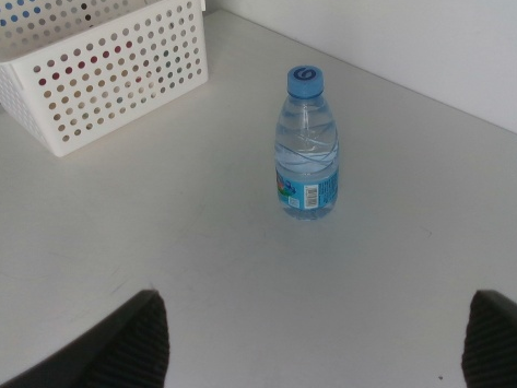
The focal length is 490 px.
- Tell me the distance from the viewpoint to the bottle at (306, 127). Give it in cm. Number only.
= 43.6
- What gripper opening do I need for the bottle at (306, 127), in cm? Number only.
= 5.7
